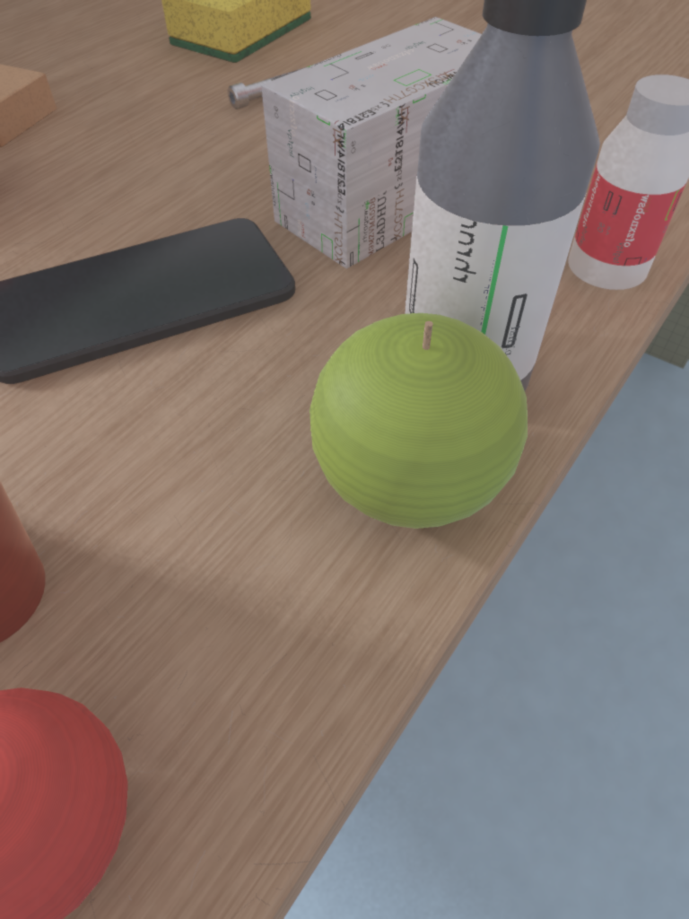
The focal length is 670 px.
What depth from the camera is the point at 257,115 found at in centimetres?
48.0

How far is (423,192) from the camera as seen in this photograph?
9.49 inches

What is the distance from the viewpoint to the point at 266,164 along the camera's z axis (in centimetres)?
43.9

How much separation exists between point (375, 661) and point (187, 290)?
0.703ft

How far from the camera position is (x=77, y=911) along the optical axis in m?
0.190

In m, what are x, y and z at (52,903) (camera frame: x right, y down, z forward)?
(-0.070, 0.106, 0.160)

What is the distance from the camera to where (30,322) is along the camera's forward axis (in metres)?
0.332

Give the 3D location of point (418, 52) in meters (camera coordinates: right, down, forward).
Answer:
(0.040, -0.217, 0.359)

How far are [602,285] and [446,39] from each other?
0.161 metres

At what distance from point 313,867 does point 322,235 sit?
0.972 feet

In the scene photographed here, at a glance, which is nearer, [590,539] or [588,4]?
[588,4]

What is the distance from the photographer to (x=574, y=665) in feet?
3.198

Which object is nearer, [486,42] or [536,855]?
[486,42]

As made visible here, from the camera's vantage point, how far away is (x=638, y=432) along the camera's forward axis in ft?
4.083

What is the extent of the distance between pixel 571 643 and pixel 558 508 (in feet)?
0.792

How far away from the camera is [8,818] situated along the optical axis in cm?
15.6

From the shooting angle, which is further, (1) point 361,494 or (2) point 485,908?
(2) point 485,908
